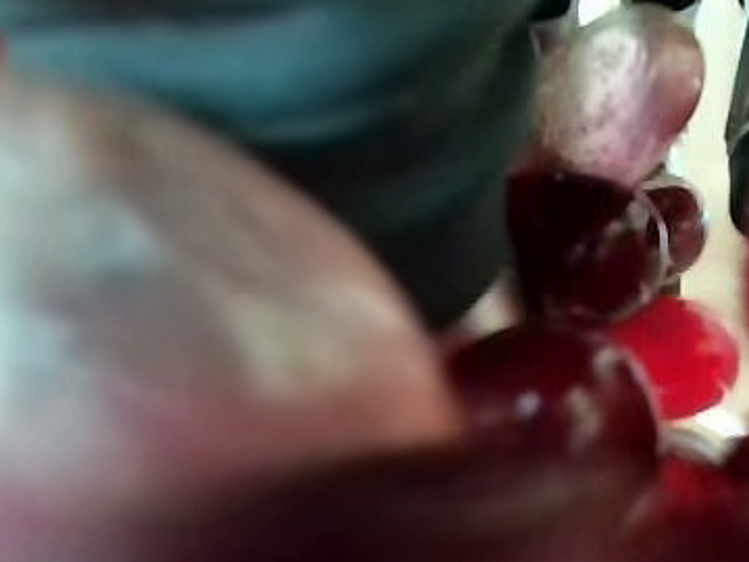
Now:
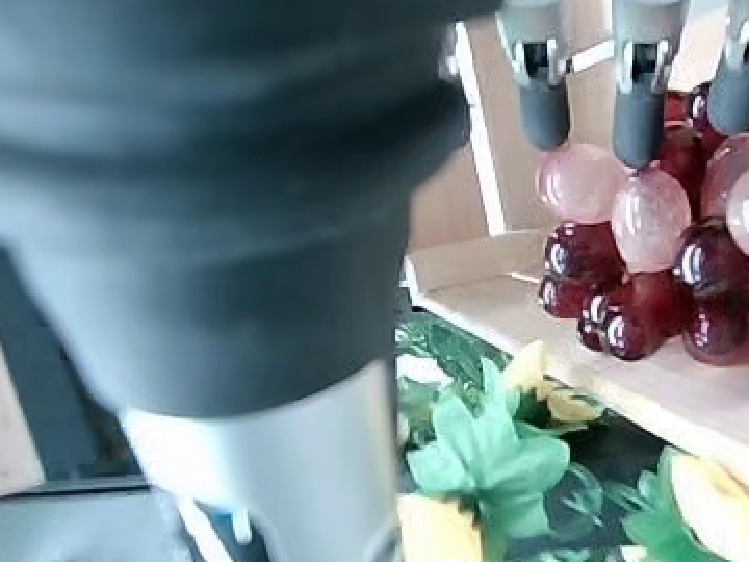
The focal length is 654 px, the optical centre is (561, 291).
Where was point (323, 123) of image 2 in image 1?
on the gripper
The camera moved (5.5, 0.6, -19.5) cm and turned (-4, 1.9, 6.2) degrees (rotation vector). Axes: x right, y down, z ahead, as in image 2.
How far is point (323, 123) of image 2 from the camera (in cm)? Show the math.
In image 1: it moves with the camera, so can't triangulate
Depth by eye ≈ 6.0 cm
